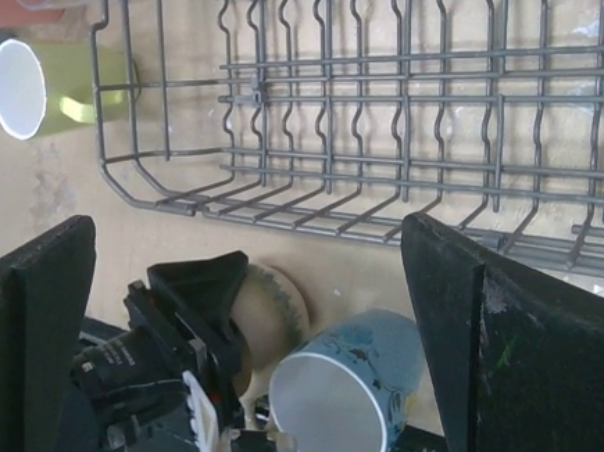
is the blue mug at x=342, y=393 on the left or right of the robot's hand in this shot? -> Right
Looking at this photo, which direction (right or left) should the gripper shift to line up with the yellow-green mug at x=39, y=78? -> Left
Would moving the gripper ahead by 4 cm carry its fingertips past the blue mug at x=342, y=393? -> Yes
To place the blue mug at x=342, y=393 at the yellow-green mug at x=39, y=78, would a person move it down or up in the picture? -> Up
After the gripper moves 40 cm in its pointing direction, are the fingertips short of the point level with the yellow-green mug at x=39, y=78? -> No
